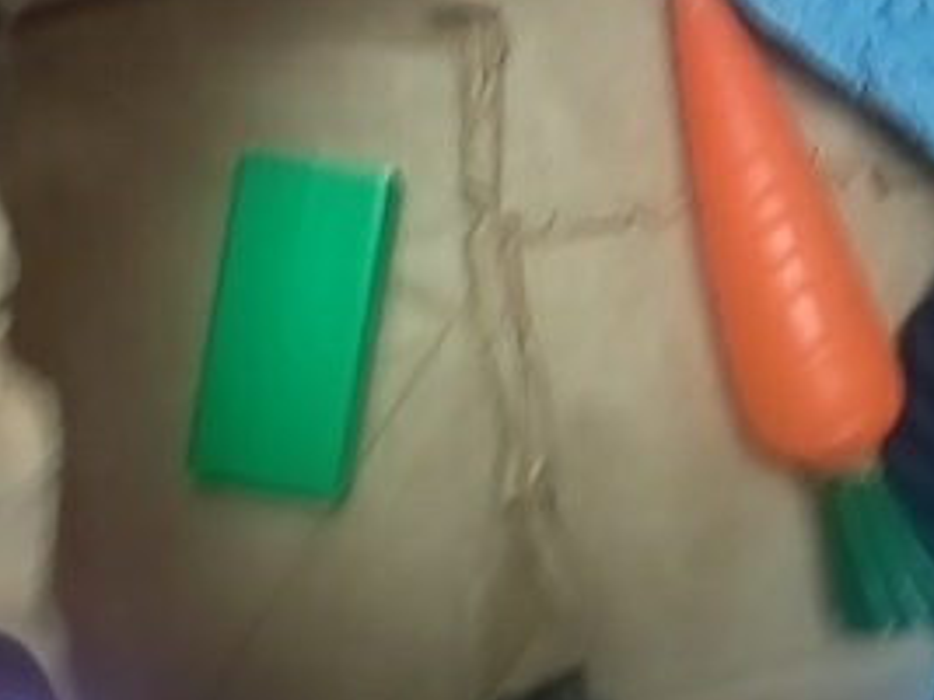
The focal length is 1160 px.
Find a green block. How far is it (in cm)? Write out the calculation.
Position in the image: (309, 218)
Opposite edges: (265, 491), (322, 163)
Span in the image = √((322 - 265)² + (491 - 163)²) = 333 px
Physical span ≈ 6.2 cm
Depth = focal length × physical span / span in the image = 1160 × 6.2 / 333 = 21.6 cm
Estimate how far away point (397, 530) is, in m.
0.23
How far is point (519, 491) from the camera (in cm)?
22.6
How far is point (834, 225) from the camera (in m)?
0.21
